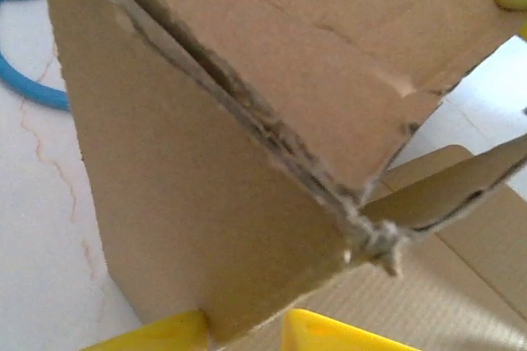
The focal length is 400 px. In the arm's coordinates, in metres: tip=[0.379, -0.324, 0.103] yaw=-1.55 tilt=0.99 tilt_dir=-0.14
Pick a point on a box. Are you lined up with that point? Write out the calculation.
Box: at (218, 99)
Spot straight below the gripper: (242, 330)
Gap right in the image ≈ -0.016 m
Gap up in the image ≈ 0.016 m
Image right, in the arm's axes = (cos(yaw), sin(yaw)) = (cos(-1.55), sin(-1.55)) = (0.021, -1.000)
Image up, in the arm's axes = (-sin(yaw), cos(yaw)) = (1.000, 0.021)
Move = gap right × image right + gap up × image up = -0.016 × (0.021, -1.000) + 0.016 × (1.000, 0.021) = (0.016, 0.016) m
New position = tip + move = (0.379, -0.324) + (0.016, 0.016) = (0.395, -0.308) m
Length of the move = √(0.016² + 0.016²) = 0.023 m
Lined up (within 0.02 m)? 0.023 ≥ 0.02, so no
